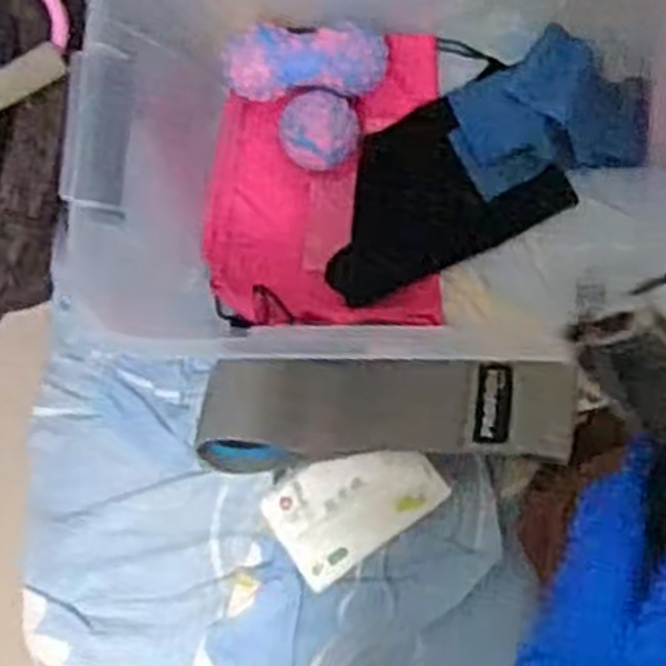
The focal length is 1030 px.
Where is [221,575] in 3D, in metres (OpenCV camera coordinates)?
(-0.093, 0.207, 0.971)

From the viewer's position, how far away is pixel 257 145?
933mm

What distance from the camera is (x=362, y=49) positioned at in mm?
878

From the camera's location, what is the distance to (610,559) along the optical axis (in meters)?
0.382

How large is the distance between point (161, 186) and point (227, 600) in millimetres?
363

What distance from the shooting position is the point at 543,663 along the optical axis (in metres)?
0.379

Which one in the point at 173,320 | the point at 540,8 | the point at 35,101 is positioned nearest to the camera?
the point at 35,101

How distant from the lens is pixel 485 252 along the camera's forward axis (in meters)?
0.911

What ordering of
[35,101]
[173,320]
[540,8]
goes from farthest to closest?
1. [173,320]
2. [540,8]
3. [35,101]

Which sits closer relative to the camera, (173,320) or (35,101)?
(35,101)

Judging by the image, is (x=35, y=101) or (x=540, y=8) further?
(x=540, y=8)

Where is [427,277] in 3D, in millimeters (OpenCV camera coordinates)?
(84, -49, 915)

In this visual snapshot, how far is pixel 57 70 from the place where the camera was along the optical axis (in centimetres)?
75.9

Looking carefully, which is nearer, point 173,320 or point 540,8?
point 540,8

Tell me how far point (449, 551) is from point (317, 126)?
0.383 m

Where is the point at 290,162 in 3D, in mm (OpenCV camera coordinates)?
(-38, -152, 926)

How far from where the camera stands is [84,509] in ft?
3.219

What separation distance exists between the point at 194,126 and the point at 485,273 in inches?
11.50

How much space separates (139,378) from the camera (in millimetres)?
986

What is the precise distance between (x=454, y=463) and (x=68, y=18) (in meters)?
0.479

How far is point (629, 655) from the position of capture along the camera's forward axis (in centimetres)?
37.2

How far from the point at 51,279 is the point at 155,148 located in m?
0.148

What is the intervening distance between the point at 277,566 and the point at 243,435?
0.122 m
